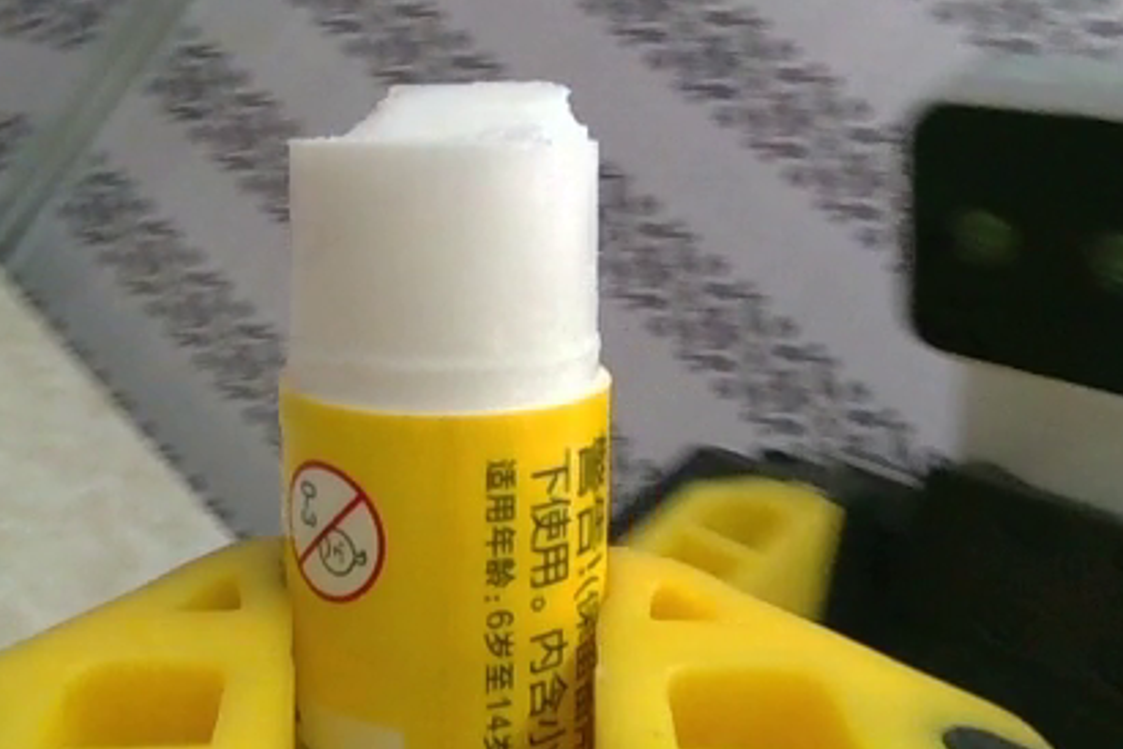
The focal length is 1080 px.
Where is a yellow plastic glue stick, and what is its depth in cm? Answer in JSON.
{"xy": [444, 378], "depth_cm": 7.2}
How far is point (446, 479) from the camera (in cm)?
7.2
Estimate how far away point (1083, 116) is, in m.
0.138
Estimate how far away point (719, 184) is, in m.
0.712
